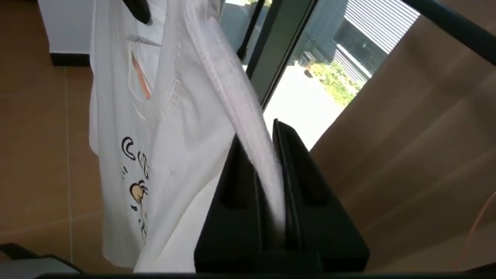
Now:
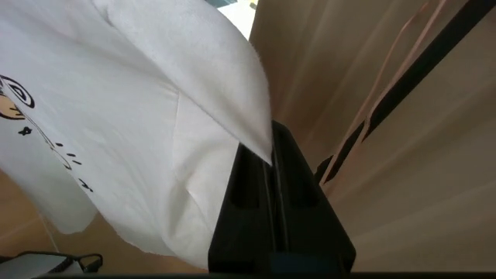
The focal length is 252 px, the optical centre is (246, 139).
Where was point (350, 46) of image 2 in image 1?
[428, 178]
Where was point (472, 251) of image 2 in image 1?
out of view
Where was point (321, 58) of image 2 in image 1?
[392, 176]
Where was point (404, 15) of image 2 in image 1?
out of view
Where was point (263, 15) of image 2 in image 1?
[346, 116]
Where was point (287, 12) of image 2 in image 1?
[371, 123]
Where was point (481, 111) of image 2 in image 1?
out of view
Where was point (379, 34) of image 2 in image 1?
[464, 181]
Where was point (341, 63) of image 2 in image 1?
[412, 189]
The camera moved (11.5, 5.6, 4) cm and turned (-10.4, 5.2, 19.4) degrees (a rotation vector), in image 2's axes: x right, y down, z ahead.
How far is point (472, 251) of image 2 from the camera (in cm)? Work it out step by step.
Same point in image 1: out of view, so can't triangulate
Estimated depth ~ 53.1 cm
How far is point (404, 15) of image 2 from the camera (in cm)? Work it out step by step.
Same point in image 1: out of view, so can't triangulate
Estimated depth ~ 43.4 cm
